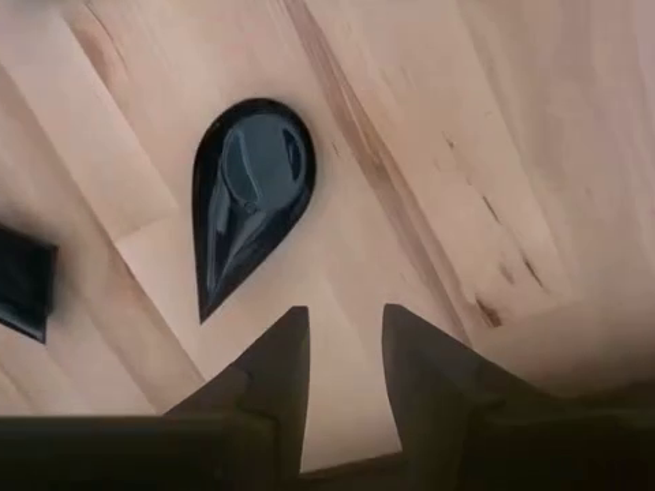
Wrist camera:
Operator: Could you work out the distance between the spot at pixel column 397, row 183 and the spot at pixel column 82, row 247 (cm)?
Robot: 16.9
Operator: Which is nearer to the camera, would you say: the spot at pixel column 496, row 274 or the spot at pixel column 82, row 247?
Robot: spot at pixel column 496, row 274
Operator: What's the distance from my viewpoint to the spot at pixel column 551, row 379 (cm)?
Robot: 20.4
Operator: I'd like the distance from the camera to the spot at pixel column 397, row 183. Use cm.
Robot: 19.1
Operator: Camera distance of the spot at pixel column 605, row 403 (cm)?
Robot: 19.1
Operator: Work out whether the spot at pixel column 75, row 397 or the spot at pixel column 538, row 130 is the more distant one.
Robot: spot at pixel column 75, row 397
Operator: Taking depth into account, what's the distance between the spot at pixel column 605, row 403 and the spot at pixel column 496, row 274 (cm)?
Robot: 7.0
